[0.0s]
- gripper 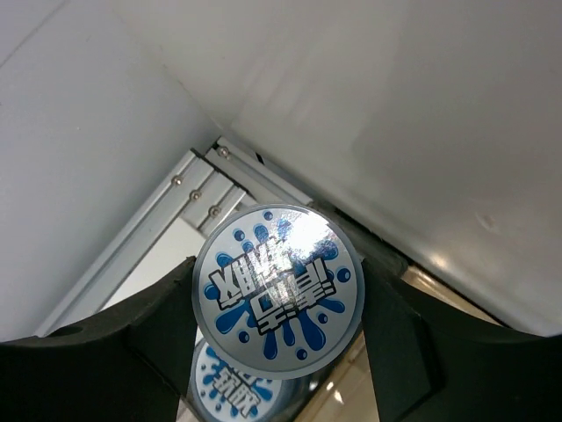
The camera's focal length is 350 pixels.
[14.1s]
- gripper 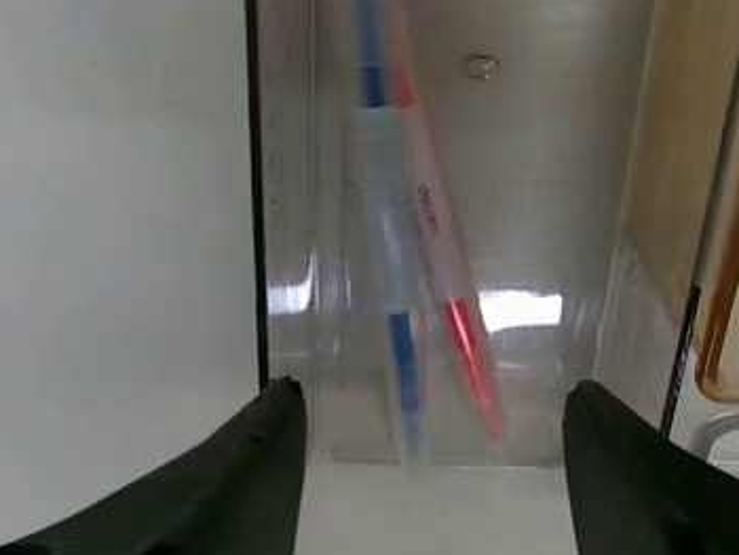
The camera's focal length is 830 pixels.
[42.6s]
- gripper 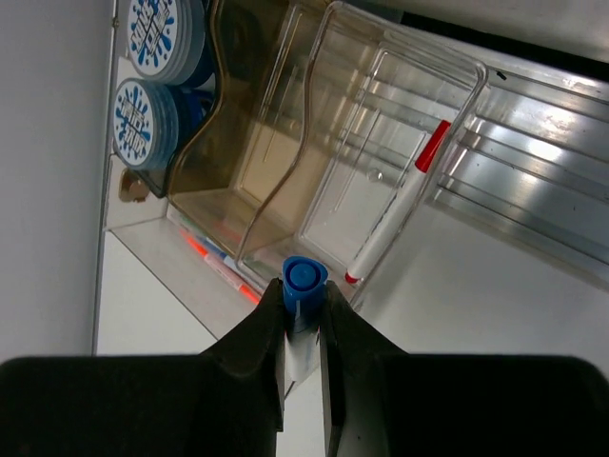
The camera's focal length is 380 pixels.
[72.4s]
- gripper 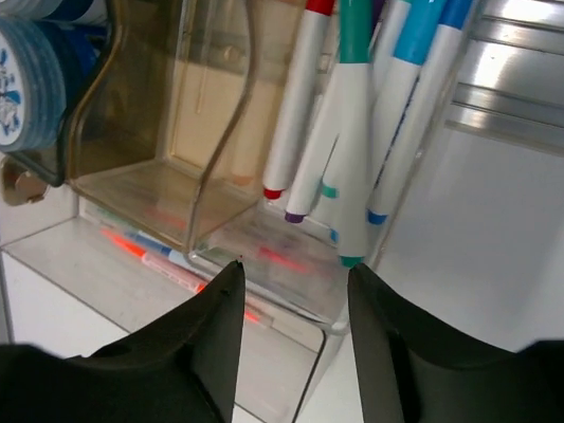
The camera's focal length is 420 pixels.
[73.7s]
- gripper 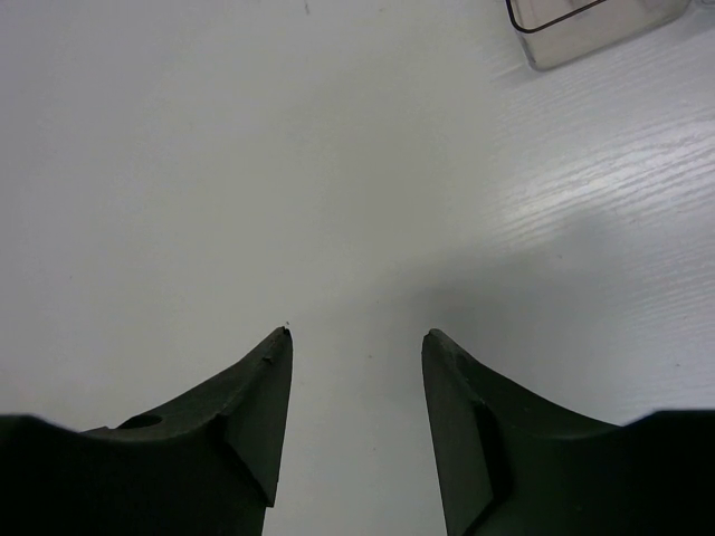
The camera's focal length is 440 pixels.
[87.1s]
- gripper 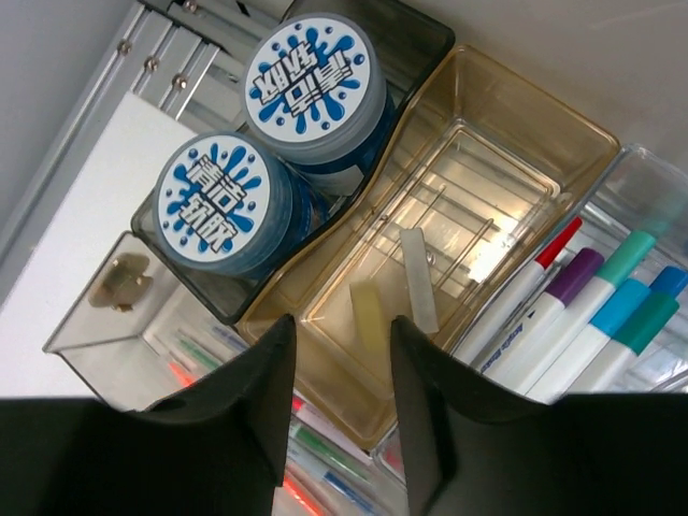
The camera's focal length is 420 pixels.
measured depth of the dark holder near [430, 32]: 7.1 in.
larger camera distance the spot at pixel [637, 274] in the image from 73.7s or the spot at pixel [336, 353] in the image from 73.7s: The spot at pixel [336, 353] in the image from 73.7s.
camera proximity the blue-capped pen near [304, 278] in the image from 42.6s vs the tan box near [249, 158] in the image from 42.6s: The blue-capped pen.
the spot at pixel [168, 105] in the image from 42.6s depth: 10.0 in.
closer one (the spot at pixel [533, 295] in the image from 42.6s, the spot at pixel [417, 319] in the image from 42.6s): The spot at pixel [533, 295] in the image from 42.6s.
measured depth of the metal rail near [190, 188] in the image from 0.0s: 14.4 in.
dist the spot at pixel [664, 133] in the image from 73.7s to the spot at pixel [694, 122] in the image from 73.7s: 0.5 in.
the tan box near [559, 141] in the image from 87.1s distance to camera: 7.5 in.
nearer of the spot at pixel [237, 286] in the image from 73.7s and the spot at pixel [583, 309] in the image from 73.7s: The spot at pixel [583, 309] in the image from 73.7s.
